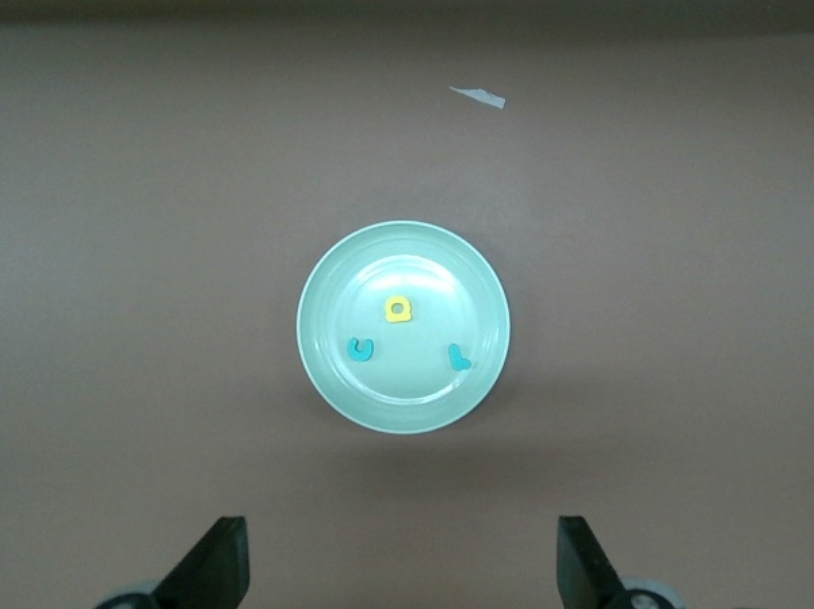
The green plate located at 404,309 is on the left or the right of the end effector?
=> Left, as far as I can tell.
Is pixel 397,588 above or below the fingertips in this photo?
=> In the photo, pixel 397,588 is below the fingertips.
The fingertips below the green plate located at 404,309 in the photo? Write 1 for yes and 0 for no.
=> 1.
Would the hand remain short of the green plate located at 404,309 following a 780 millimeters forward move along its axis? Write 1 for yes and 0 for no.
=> 0
